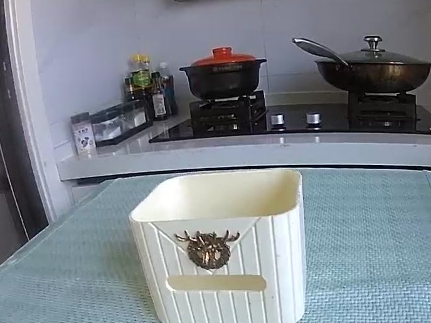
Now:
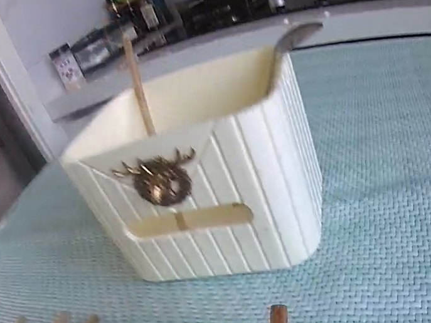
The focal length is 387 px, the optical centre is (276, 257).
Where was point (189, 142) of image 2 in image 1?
[238, 227]
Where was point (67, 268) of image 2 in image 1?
[88, 307]
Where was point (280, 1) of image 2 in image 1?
[279, 120]
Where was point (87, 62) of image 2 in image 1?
[100, 135]
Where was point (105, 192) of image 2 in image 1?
[162, 250]
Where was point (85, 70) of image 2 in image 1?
[98, 142]
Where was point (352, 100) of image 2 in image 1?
[332, 216]
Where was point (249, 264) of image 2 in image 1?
[252, 322]
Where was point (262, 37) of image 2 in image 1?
[264, 152]
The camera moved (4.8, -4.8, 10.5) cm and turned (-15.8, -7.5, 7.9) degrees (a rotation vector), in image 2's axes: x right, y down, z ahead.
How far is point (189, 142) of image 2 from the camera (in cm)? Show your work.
Match in image 1: (238, 227)
Lens distortion: too large to triangulate
Depth by eye ≈ 20.5 cm
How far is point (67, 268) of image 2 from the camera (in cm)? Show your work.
Match in image 1: (88, 307)
Lens distortion: too large to triangulate
Depth by eye ≈ 36.4 cm
